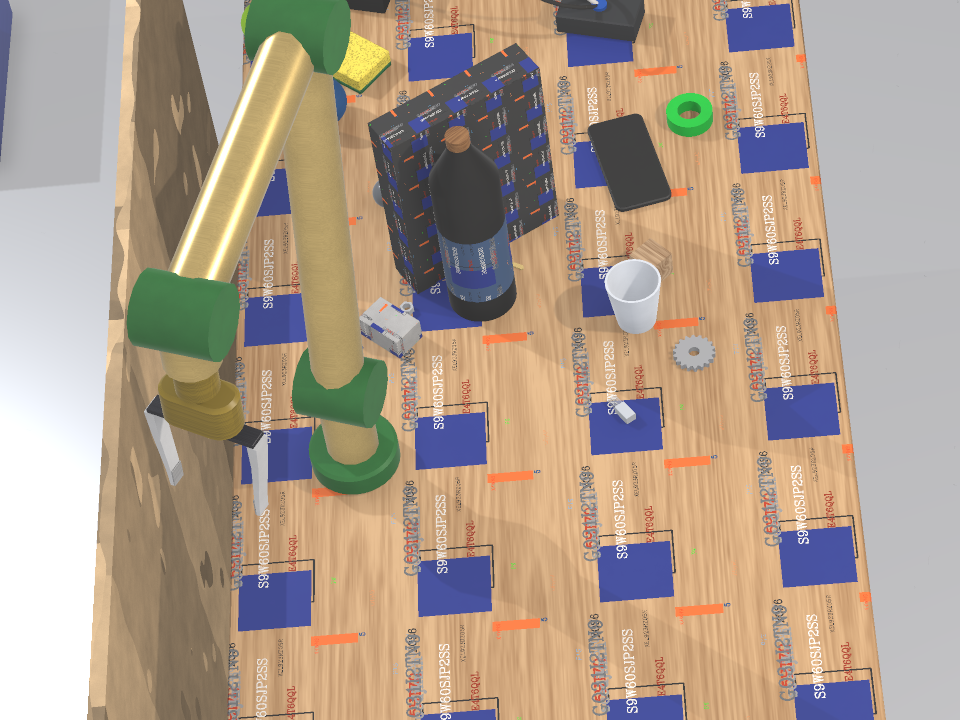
From the lens, the box at column 493, row 128 is about 4.15 m away.
The image puts the point at column 127, row 38 at a depth of 4.36 m.
The distance of the point at column 389, row 474 from the box at column 493, row 128 is about 0.45 m.
The z-distance from the camera to the plug at column 622, row 409 is 4.12 m.
The estimated distance from the plug at column 622, row 409 to the point at column 307, row 504 is 0.41 m.
From the lens, the point at column 307, row 504 is about 4.10 m away.
The distance from the camera to the point at column 317, row 94 is 3.66 m.
